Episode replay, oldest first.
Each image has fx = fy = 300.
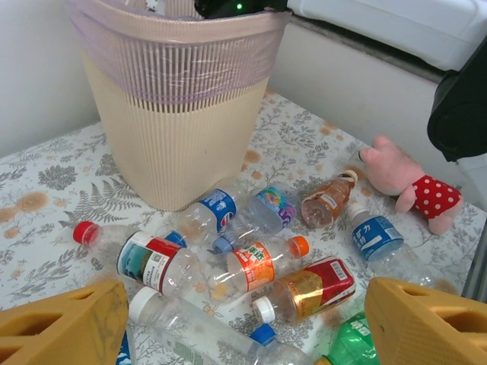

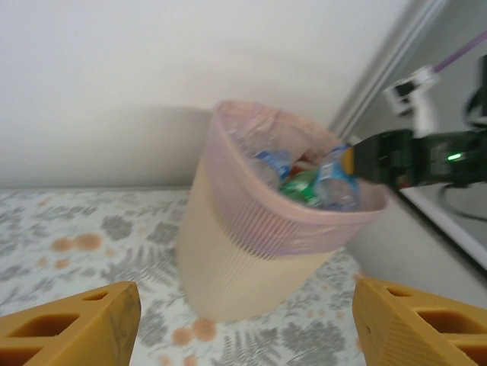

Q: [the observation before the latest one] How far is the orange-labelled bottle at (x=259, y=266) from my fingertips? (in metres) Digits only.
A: 0.299
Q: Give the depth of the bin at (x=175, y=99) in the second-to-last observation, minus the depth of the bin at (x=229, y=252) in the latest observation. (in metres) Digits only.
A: -0.075
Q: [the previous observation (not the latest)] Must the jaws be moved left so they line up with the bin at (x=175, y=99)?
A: Yes.
